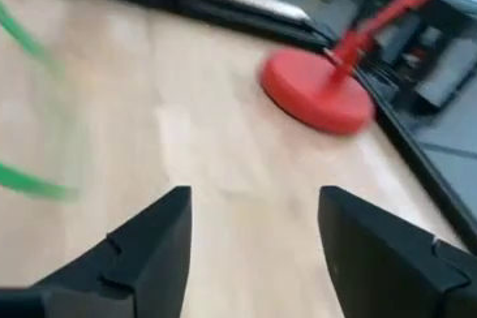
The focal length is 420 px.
Looking at this frame, should the TCP go left to align with the red lamp?
no
How much more forward travel do the fingers need to be level with the red lamp (cm)? A rough figure will do.
39 centimetres
